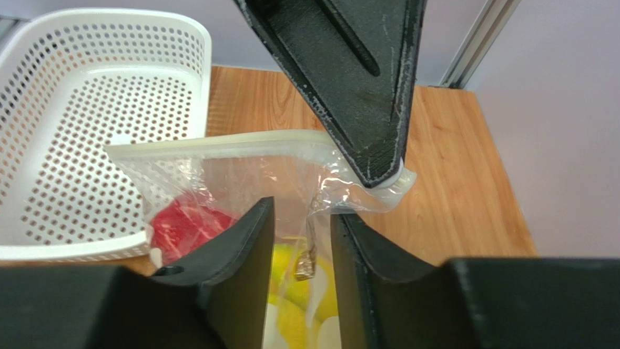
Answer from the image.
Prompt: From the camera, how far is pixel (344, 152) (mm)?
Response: 113 mm

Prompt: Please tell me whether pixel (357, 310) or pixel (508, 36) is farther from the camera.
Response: pixel (508, 36)

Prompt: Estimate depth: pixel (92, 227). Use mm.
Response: 372 mm

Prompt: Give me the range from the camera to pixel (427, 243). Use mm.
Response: 422 mm

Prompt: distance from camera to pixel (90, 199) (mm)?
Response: 390 mm

